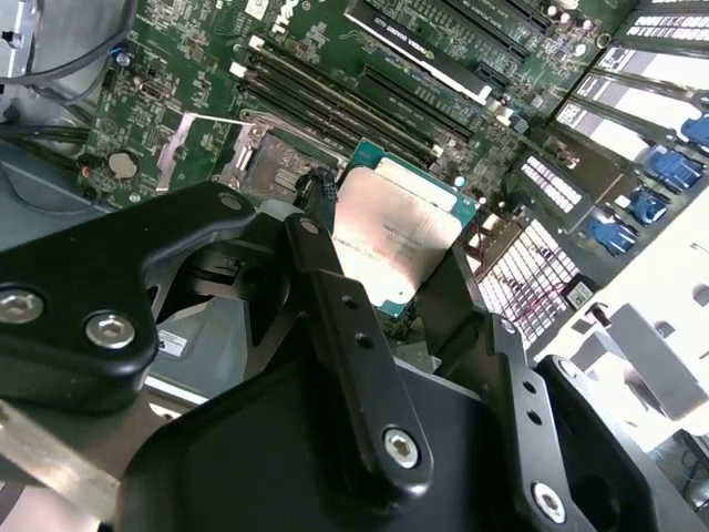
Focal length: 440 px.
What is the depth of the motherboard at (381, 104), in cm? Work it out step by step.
Physical size ~ 32.9 cm
Edge pixels: (99, 104), (559, 104)
Apparent size = 559 - 99 = 460 px
Depth = focal length * physical size / apparent size = 440 * 32.9 / 460 = 31.5 cm
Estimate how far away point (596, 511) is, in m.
0.09
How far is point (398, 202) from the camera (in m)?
0.15
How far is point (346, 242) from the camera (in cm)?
15.3
